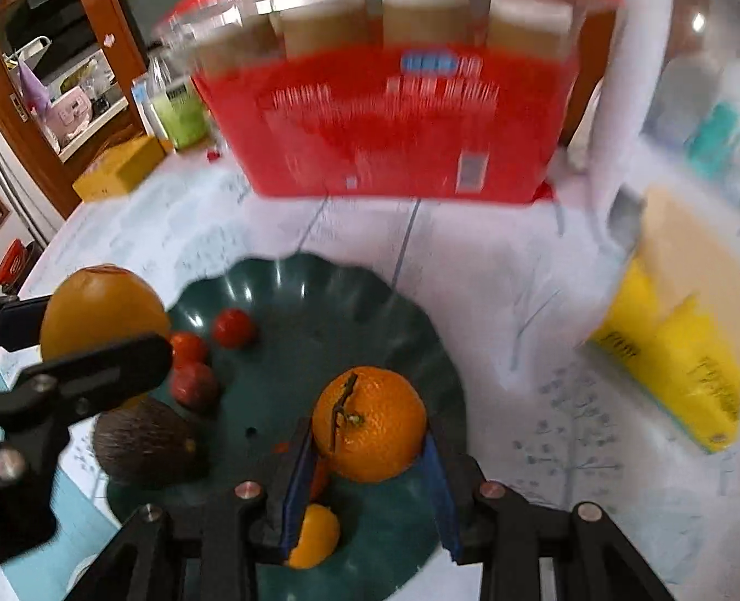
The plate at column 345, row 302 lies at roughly 0.213 metres from the camera.
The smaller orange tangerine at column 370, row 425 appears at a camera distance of 0.098 metres.
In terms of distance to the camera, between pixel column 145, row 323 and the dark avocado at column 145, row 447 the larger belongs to the dark avocado at column 145, row 447.
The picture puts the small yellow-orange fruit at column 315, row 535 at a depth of 0.126 metres.
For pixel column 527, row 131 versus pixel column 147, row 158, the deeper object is pixel column 147, row 158.
